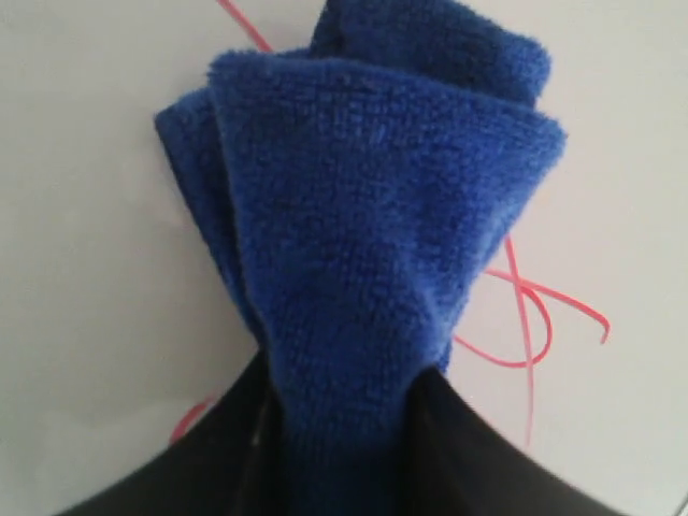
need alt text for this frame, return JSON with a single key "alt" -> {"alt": "A gripper holding a folded blue cloth over a white surface with red scribbles"}
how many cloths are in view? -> There is one cloth in view.
From this vantage point, how far off is the point at column 169, row 471? No need to be exact. -> About 7 centimetres.
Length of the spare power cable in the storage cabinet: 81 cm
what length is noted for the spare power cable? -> 81 cm
Depth comparison between the whiteboard @ column 87, row 215 and the spot @ column 548, row 325: which is farther? -> The spot @ column 548, row 325.
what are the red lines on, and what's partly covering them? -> The red lines are on a white surface, partly covered by the blue fabric.
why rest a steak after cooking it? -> Resting lets the juices settle so less runs out when you cut it.
